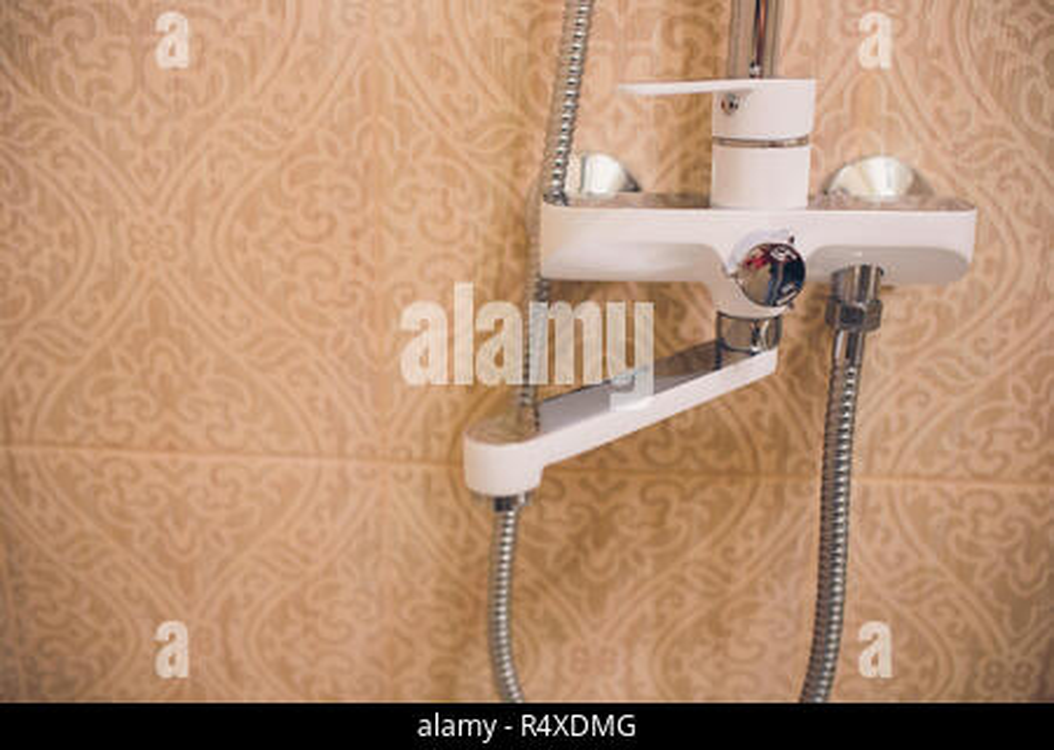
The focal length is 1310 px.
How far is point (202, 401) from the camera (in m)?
0.784
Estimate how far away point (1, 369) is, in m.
0.786
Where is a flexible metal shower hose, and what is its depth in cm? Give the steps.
Pixel: (832, 530)
Edge pixels: (820, 701), (846, 362)
Size in pixels = sqrt((846 - 820)**2 + (701 - 362)**2) = 340 px
Actual size ~ 18.3 cm
Distance = focal length * actual size / size in pixels = 1310 * 18.3 / 340 = 70.5 cm
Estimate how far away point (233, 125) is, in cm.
73.7
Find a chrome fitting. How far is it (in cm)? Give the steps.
Pixel: (856, 298)
Edge pixels: (849, 329), (863, 266)
Size in pixels = sqrt((863 - 849)**2 + (329 - 266)**2) = 65 px
Actual size ~ 3.3 cm
Distance = focal length * actual size / size in pixels = 1310 * 3.3 / 65 = 66.5 cm
